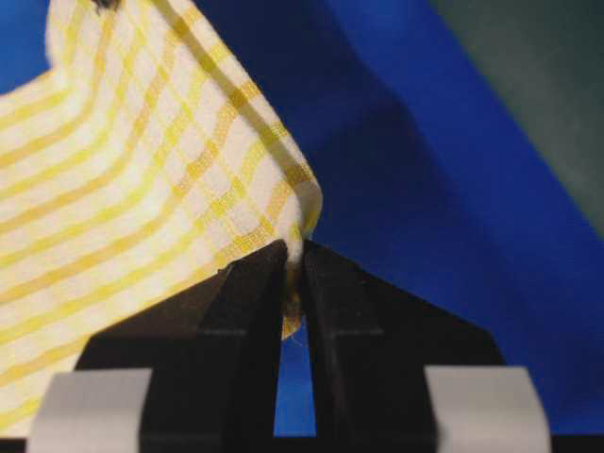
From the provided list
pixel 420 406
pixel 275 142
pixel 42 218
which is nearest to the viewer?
pixel 420 406

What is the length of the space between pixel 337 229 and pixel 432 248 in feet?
0.123

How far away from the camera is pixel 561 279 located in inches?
9.14

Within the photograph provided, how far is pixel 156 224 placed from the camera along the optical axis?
0.751 feet

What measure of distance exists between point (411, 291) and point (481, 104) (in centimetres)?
8.4

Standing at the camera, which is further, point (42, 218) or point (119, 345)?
point (42, 218)

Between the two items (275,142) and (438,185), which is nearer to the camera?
(275,142)

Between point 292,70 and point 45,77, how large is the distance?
10.1cm

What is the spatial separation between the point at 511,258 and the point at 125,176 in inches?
5.96

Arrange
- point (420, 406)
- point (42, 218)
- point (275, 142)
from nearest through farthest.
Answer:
point (420, 406) → point (275, 142) → point (42, 218)

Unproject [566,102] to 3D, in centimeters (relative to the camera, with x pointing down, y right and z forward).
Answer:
(-5.3, 10.7, 24.5)

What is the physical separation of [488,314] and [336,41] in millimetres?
129

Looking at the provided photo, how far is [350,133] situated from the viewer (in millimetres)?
249

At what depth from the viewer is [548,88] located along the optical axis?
0.247m

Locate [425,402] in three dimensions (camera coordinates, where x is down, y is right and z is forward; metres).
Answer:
(0.020, 0.015, 0.072)

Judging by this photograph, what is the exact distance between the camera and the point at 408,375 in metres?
0.077

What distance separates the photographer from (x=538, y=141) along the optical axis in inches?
9.67

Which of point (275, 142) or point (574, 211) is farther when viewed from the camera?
point (574, 211)

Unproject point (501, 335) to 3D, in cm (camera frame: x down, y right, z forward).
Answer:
(3.7, 7.5, 22.7)

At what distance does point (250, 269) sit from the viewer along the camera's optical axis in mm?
126

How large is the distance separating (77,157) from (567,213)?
0.193m

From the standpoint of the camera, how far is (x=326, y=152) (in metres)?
0.248

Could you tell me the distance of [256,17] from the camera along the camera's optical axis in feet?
0.866
